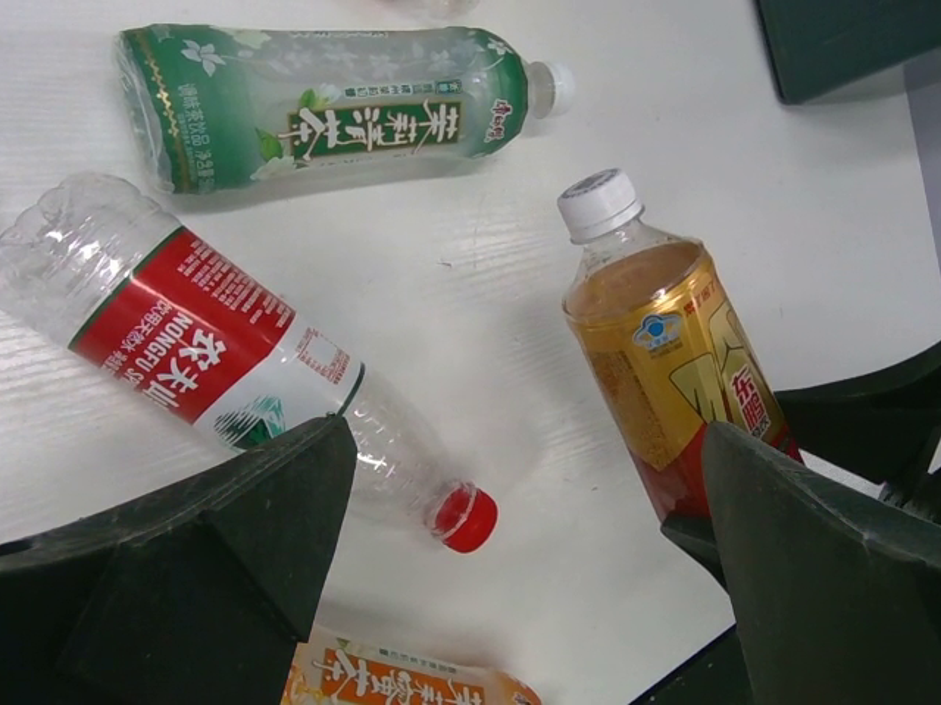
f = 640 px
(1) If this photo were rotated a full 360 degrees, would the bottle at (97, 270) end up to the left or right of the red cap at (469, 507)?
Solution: left
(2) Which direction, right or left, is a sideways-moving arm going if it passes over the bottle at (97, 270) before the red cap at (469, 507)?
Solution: right
